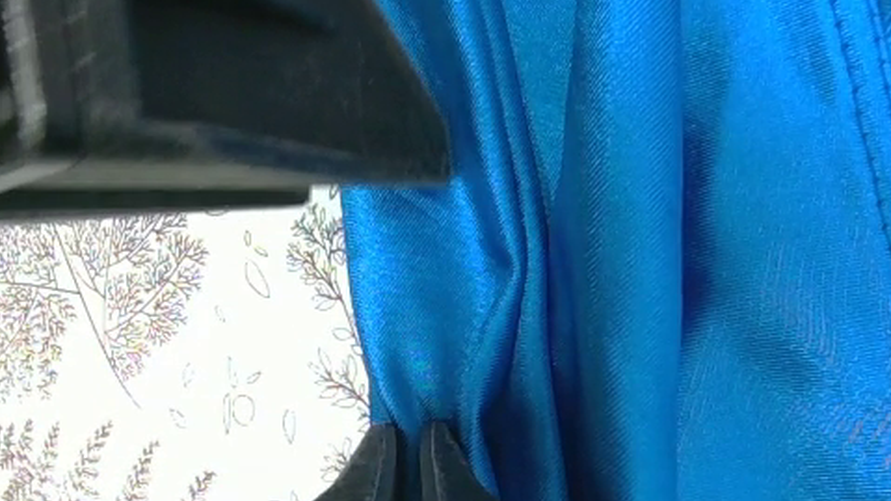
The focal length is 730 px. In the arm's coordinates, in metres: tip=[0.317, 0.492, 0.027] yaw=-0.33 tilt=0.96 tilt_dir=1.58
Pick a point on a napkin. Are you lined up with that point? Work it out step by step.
Napkin: at (715, 265)
Spot straight below the gripper: (429, 436)
Gap right in the image: about 0.058 m
Gap up in the image: about 0.034 m
Image right, in the arm's axes = (cos(yaw), sin(yaw)) = (cos(-0.33), sin(-0.33)) = (0.946, -0.324)
Image up, in the arm's axes = (-sin(yaw), cos(yaw)) = (0.324, 0.946)
Move = gap right * image right + gap up * image up = 0.058 * (0.946, -0.324) + 0.034 * (0.324, 0.946) = (0.066, 0.013) m
Goal = tip + move = (0.317, 0.492) + (0.066, 0.013) = (0.383, 0.505) m
Distance to move = sqrt(0.066^2 + 0.013^2) = 0.067 m
Lined up (within 0.02 m)? 0.067 >= 0.02, so no
